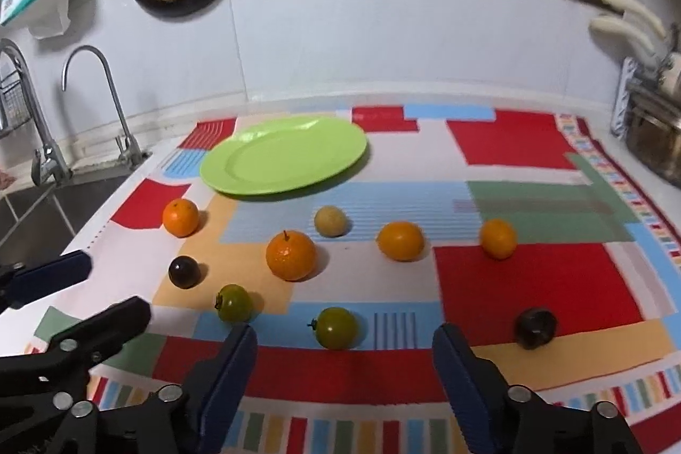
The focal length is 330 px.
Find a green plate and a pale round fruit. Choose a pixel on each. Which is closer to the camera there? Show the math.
Green plate: at (284, 158), depth ≈ 41.3 cm
Pale round fruit: at (330, 220), depth ≈ 28.1 cm
Comparison: 28.1 < 41.3
Closer to the camera: pale round fruit
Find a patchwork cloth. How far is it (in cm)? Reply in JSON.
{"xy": [537, 294], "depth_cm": 22.2}
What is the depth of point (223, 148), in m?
0.434
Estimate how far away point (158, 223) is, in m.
0.336
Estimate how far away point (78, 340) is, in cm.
8.9
